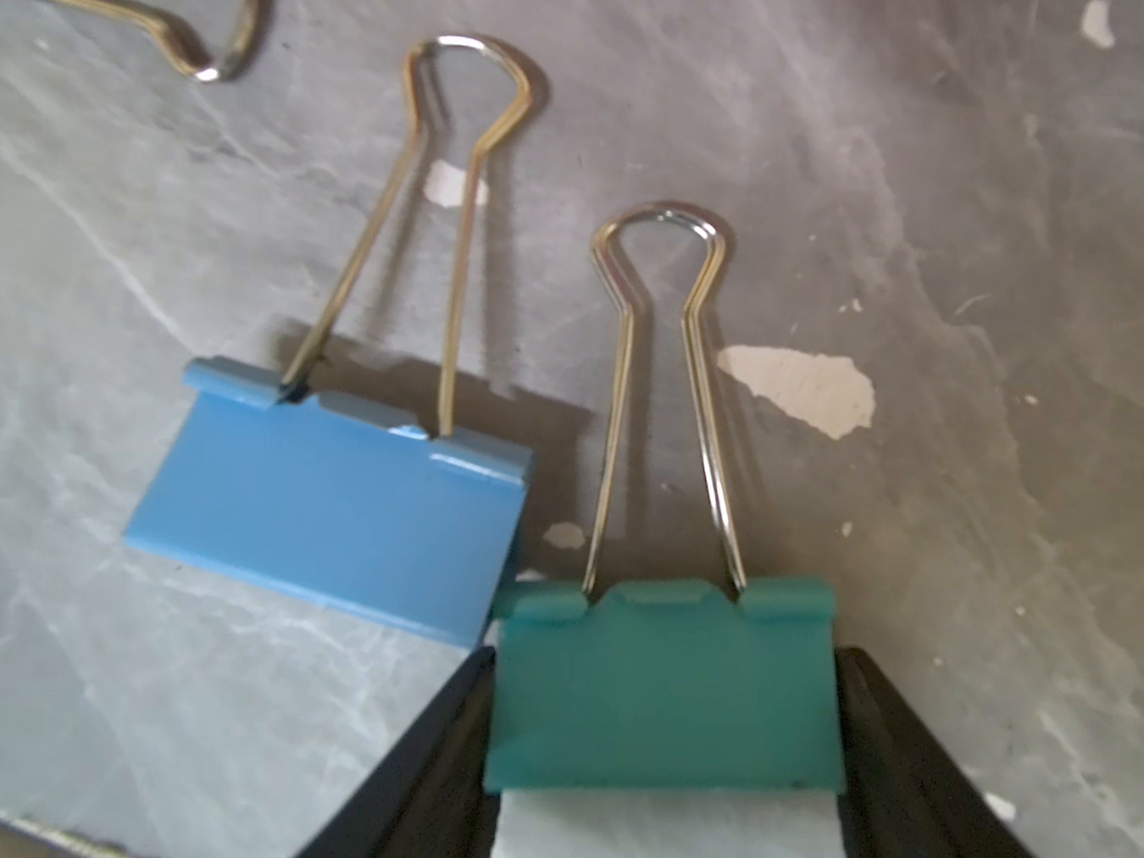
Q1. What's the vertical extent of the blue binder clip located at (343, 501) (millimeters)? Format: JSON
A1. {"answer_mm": 18}

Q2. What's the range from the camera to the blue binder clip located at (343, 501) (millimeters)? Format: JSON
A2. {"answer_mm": 79}

